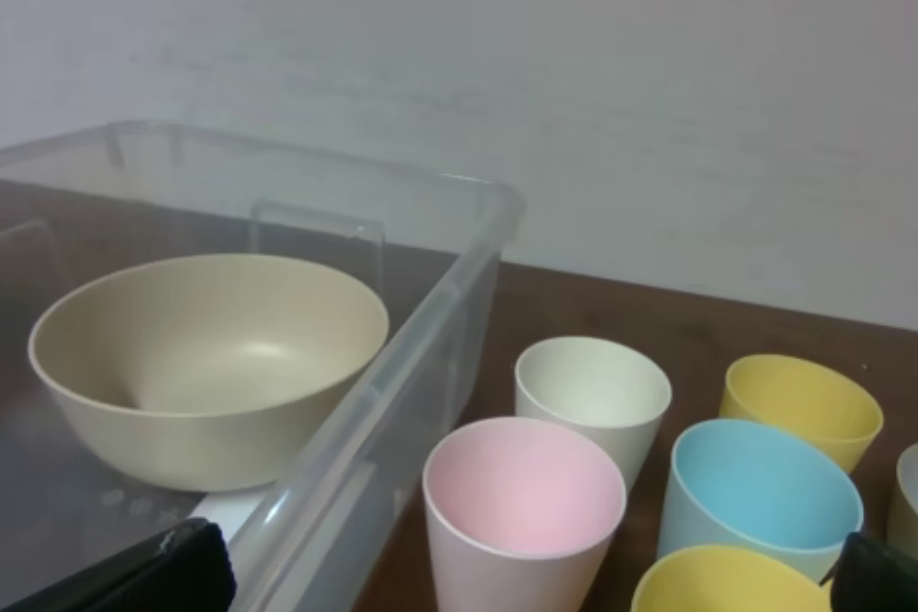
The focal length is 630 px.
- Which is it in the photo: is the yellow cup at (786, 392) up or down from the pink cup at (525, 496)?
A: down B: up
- B
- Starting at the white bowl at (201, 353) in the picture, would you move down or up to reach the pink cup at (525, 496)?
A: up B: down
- B
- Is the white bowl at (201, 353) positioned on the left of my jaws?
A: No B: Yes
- B
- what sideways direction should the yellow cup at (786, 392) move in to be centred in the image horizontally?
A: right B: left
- B
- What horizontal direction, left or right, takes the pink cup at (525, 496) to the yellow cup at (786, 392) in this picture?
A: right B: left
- A
